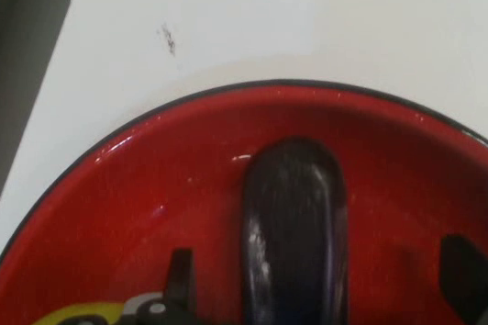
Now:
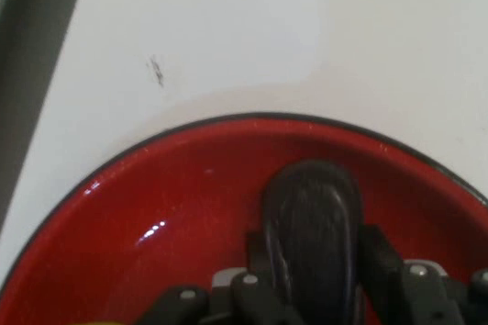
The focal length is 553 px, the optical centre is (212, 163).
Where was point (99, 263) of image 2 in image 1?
[102, 242]
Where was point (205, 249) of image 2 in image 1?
[217, 229]
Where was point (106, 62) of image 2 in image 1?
[113, 29]
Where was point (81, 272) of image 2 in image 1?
[83, 251]
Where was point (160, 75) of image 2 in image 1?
[171, 43]
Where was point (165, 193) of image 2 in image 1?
[176, 168]
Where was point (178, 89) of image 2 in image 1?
[190, 58]
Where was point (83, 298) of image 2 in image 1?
[85, 280]
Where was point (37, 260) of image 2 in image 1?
[36, 236]
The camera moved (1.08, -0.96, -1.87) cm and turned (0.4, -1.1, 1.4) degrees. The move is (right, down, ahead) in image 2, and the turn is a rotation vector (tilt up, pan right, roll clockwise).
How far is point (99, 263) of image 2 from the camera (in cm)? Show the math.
Match in image 1: (102, 242)
Lens distortion: small
Corrected for the turn = (102, 242) rotated by (-0.4, 1.1, -1.4) degrees = (115, 248)
Parallax in x = 115 - 99 = 16 px
Pixels from centre = 115 - 212 = -97 px
Depth = (focal length × move right - pixels from centre × move ahead) / parallax = (553 × 1.08 - (-97) × (-1.87)) / 16 = (597.24 - 181.39) / 16 = 415.85 / 16 = 26.0 cm
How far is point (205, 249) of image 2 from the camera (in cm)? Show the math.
Match in image 1: (217, 229)
Lens distortion: small
Corrected for the turn = (217, 229) rotated by (-0.4, 1.1, -1.4) degrees = (229, 233)
Parallax in x = 229 - 205 = 24 px
Pixels from centre = 229 - 212 = 17 px
Depth = (focal length × move right - pixels from centre × move ahead) / parallax = (553 × 1.08 - 17 × (-1.87)) / 24 = (597.24 - (-31.79)) / 24 = 629.03 / 24 = 26.2 cm
